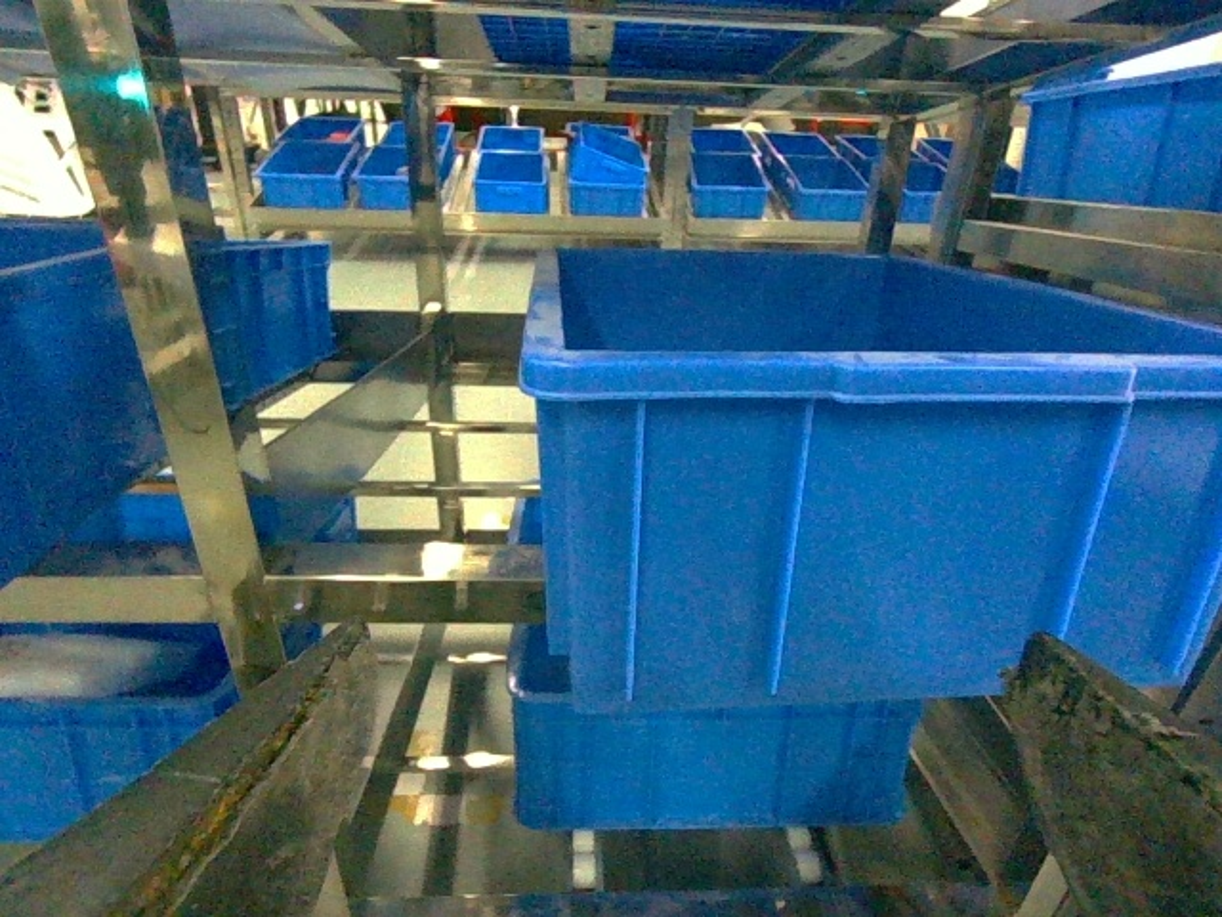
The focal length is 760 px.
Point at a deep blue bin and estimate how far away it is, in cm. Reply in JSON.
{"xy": [749, 765], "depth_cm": 74.9}
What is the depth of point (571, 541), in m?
0.318
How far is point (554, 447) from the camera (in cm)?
30.8
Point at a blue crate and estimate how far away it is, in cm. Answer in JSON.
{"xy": [898, 478], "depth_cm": 31.5}
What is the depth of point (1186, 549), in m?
0.345
